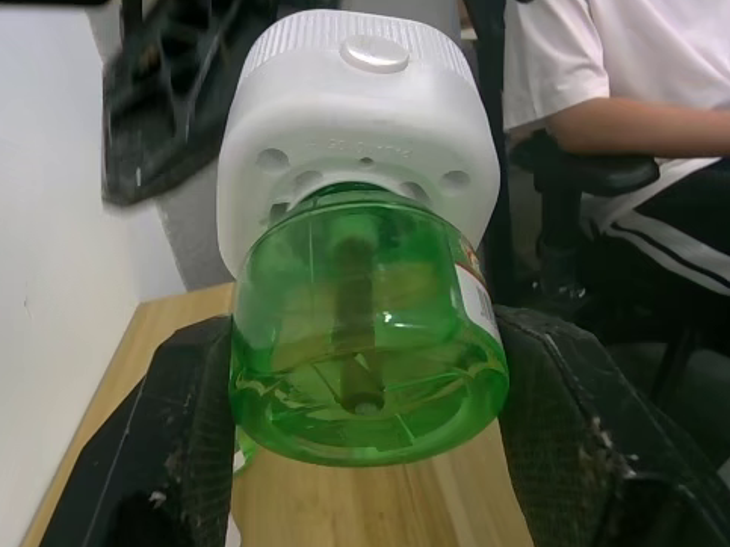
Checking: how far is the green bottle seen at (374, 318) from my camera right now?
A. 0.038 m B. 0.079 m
B
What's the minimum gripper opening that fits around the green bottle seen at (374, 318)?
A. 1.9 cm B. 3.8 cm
B
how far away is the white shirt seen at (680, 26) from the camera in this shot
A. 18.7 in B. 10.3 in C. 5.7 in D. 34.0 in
D
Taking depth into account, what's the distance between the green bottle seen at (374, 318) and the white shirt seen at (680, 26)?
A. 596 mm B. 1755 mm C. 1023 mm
C
